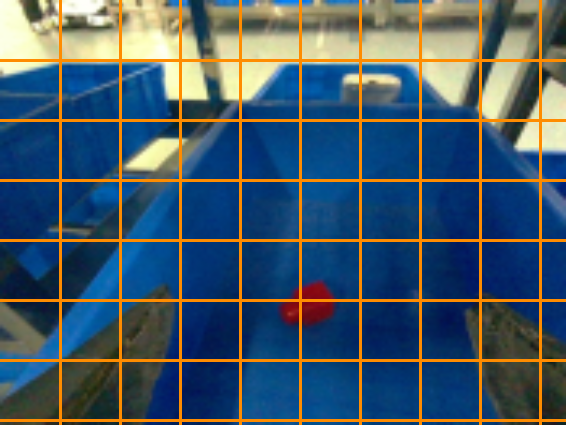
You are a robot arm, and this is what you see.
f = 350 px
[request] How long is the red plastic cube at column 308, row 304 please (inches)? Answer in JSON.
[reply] {"estimate_in": 2.5}
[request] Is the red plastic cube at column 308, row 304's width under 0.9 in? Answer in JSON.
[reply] {"estimate": false}
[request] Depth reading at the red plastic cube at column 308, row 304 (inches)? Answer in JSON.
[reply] {"estimate_in": 15.5}
